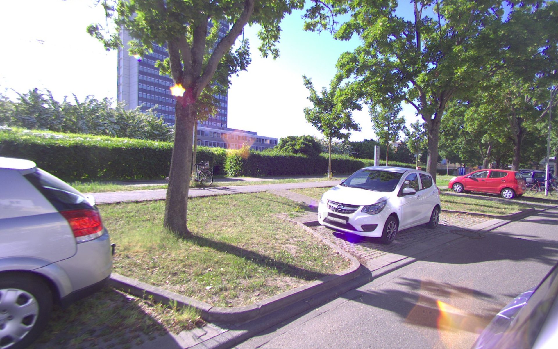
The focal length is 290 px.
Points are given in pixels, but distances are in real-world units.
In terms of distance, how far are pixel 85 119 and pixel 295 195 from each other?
936 inches

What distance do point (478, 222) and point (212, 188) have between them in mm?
8446

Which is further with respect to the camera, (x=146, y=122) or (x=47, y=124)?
(x=146, y=122)

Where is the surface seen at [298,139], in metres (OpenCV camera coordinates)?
(1.99, -2.64, 24.88)

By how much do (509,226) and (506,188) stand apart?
920 cm

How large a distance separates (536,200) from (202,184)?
1576 cm

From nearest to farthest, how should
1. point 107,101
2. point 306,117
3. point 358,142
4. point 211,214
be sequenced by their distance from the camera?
1. point 211,214
2. point 306,117
3. point 107,101
4. point 358,142

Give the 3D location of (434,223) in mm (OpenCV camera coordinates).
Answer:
(3977, 1258, 7233)

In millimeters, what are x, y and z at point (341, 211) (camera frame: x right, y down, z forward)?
(1345, 792, 5858)

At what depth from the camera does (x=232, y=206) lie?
806 centimetres

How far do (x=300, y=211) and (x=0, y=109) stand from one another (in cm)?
2931

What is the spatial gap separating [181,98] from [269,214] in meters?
3.55

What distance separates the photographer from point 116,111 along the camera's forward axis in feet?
98.0

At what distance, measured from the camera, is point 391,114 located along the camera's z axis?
83.4 feet

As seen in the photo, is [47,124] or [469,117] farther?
[47,124]

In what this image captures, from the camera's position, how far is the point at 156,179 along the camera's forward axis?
1309 centimetres

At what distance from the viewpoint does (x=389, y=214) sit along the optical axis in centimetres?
557

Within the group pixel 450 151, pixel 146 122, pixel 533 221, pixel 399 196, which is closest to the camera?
pixel 399 196

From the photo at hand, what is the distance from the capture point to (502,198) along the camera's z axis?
14.1 meters

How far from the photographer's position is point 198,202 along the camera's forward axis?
796cm

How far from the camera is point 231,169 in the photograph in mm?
19363

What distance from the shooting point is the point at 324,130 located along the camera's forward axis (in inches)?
727

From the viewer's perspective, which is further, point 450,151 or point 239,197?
point 450,151
